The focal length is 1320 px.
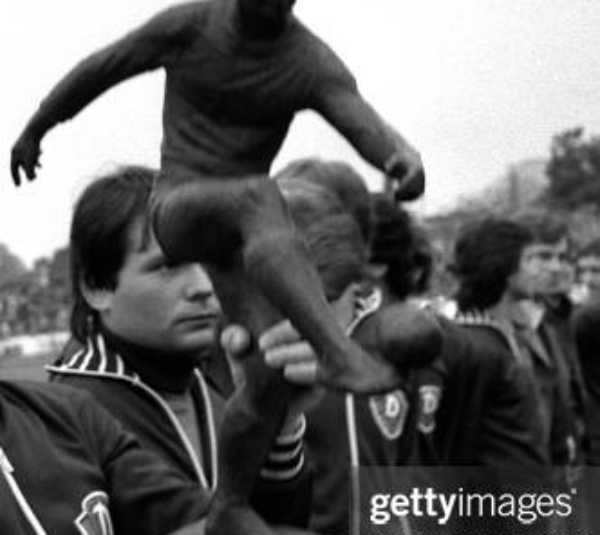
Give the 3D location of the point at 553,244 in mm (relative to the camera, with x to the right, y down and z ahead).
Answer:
(910, -79, 4781)

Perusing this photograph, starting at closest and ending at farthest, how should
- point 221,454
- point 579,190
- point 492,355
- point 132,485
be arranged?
point 221,454, point 132,485, point 492,355, point 579,190

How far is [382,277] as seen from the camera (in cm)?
346

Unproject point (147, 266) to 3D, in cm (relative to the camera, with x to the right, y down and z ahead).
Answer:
(-27, 0, 233)

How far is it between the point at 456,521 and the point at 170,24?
1.53m

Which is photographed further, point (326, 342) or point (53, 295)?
point (53, 295)

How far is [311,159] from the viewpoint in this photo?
96.7 inches

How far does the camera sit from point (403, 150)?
1337mm

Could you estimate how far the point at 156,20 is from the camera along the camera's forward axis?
4.61 ft

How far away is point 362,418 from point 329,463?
16 centimetres

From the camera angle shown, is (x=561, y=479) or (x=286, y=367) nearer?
(x=286, y=367)

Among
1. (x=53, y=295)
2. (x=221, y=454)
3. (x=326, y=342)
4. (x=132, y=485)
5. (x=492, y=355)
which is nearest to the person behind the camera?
(x=326, y=342)

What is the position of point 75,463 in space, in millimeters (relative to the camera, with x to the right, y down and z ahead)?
(-301, 262, 1739)

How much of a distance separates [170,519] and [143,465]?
11cm

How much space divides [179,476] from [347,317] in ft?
2.86

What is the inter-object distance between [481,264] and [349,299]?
1273 mm

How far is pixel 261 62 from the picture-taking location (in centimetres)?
137

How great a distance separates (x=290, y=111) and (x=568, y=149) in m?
47.8

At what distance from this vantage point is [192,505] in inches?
70.1

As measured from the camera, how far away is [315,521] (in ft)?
8.99

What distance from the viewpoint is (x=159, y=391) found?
7.63ft

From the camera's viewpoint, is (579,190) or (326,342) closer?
(326,342)

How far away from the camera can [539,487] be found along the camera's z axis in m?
3.15
